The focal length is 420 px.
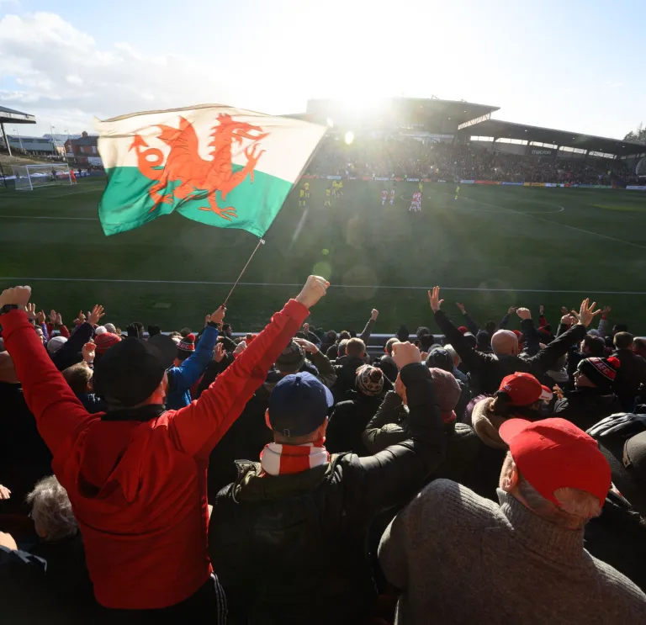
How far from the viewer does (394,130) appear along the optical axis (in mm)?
72375

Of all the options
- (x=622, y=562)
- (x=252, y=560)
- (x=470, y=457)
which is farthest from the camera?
(x=470, y=457)

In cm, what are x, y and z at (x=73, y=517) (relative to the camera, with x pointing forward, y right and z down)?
(202, -119, 98)

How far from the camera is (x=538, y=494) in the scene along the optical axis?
1.43 meters

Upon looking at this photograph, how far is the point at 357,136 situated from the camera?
70.5 meters

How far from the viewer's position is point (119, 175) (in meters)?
4.14

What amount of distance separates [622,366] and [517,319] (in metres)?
7.71

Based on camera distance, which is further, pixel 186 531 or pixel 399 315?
pixel 399 315

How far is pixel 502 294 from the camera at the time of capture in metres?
14.0

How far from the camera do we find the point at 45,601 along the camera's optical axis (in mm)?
1688

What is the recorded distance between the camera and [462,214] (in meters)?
29.5

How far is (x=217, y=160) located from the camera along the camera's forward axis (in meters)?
4.42

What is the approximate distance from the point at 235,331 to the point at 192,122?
7.03 m

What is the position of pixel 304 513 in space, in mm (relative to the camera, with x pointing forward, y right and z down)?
(1679, -75, 798)

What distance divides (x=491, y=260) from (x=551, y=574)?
1824 cm

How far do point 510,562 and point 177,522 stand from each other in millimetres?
1301

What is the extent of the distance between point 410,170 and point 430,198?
1021 inches

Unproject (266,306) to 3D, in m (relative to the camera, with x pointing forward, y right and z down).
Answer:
(12.43, -1.67, -0.17)

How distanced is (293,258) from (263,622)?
623 inches

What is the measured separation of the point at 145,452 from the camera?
168cm

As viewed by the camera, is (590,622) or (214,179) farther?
(214,179)

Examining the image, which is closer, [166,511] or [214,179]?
[166,511]

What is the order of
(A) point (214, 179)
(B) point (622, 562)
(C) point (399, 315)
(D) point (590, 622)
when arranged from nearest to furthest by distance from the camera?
(D) point (590, 622) → (B) point (622, 562) → (A) point (214, 179) → (C) point (399, 315)
